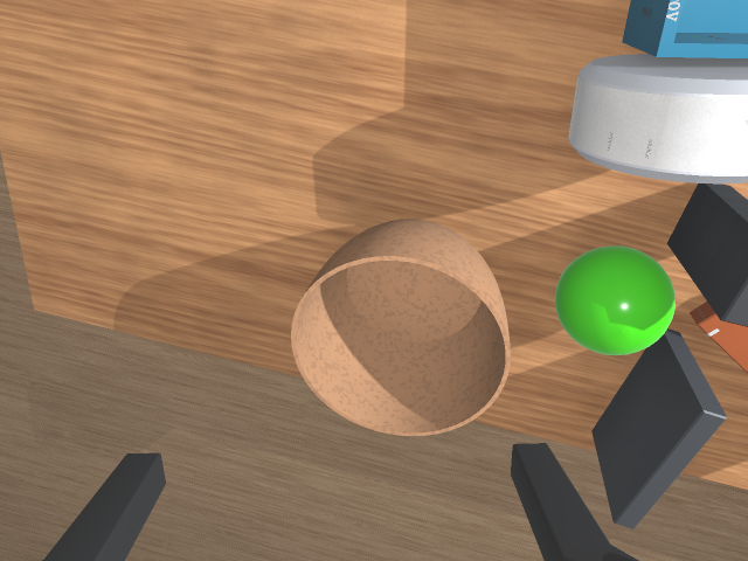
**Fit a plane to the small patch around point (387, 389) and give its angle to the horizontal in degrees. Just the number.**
84

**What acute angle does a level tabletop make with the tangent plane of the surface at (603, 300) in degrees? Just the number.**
36

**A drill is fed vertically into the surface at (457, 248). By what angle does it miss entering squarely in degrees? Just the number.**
84

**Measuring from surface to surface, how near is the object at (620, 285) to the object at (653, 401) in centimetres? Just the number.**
2.0

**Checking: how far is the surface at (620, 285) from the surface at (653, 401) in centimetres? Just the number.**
8.5

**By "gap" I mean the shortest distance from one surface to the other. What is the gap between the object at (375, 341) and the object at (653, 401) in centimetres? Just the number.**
9.0

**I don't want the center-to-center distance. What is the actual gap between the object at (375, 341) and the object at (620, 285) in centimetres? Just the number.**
2.7

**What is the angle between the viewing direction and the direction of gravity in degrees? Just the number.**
31

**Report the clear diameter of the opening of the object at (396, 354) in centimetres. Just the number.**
10.4

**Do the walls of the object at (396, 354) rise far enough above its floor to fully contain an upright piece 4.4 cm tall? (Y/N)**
Y

